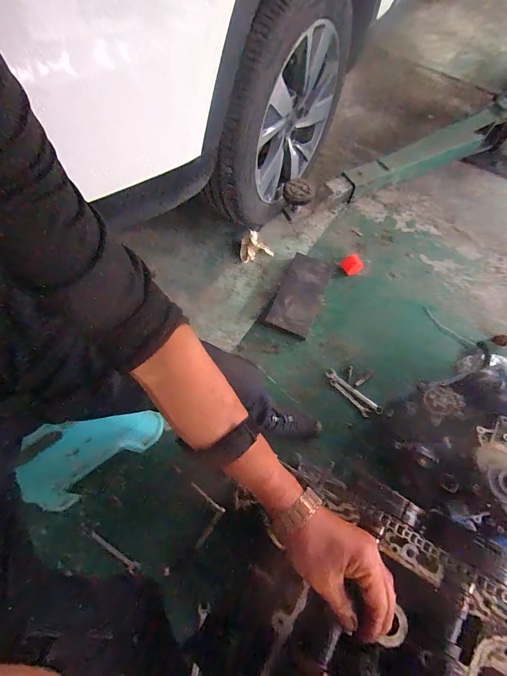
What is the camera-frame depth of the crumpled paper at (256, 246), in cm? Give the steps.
Edge pixels: (239, 254), (274, 254)
Actual size parallel to the image plane ≈ 13.7 cm
Size in the image = 274 - 239 = 35 px
Focal length ≈ 310 px
Depth = focal length * actual size / size in the image = 310 * 13.7 / 35 = 121.3 cm
